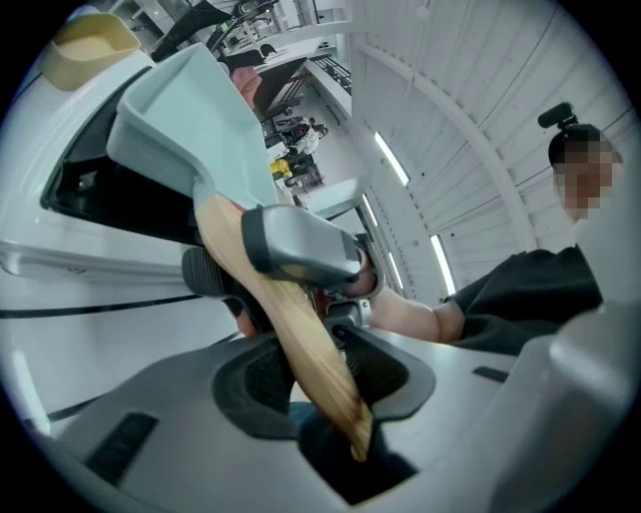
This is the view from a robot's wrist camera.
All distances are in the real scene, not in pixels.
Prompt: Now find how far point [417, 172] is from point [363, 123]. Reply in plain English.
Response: approx 2.31 m

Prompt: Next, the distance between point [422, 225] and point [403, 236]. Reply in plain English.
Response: I get 1.18 m.

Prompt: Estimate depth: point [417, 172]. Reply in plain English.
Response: About 2.35 m from the camera.

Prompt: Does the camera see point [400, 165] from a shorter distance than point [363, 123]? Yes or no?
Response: Yes.

